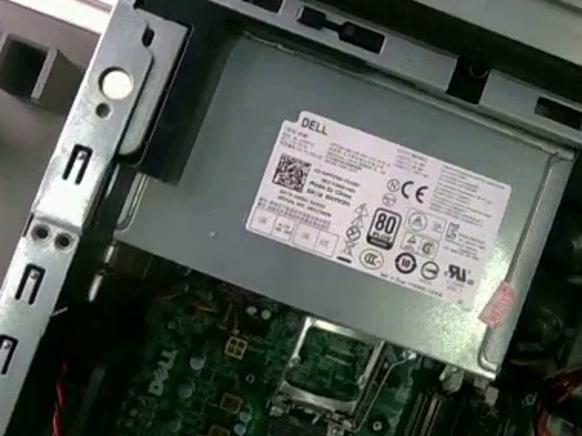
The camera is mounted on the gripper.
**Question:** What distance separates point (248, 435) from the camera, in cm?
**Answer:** Maybe 33.1 centimetres.

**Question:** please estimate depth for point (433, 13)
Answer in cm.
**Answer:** Roughly 18.7 centimetres.

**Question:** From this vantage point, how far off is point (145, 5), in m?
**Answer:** About 0.182 metres from the camera.

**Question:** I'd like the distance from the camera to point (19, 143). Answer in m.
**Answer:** Approximately 0.339 metres.

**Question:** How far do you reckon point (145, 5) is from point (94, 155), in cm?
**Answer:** About 4.8 centimetres apart.

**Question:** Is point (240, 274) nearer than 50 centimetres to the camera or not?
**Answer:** yes

